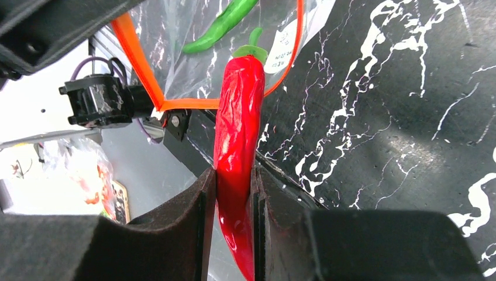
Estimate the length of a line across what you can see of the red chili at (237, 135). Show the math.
Actual size ≈ 11.3 cm
Opposite edges: (231, 252), (242, 56)
Apparent size = sqrt((242 - 231)^2 + (252 - 56)^2) = 196 px
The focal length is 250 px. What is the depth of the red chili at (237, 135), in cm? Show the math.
Depth = focal length * actual size / apparent size = 250 * 11.3 / 196 = 14.4 cm
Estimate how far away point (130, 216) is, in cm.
72.5
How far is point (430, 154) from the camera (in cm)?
22.5
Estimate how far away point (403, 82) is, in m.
0.227
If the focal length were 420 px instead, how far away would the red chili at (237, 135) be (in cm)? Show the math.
Depth = focal length * actual size / apparent size = 420 * 11.3 / 196 = 24.2 cm
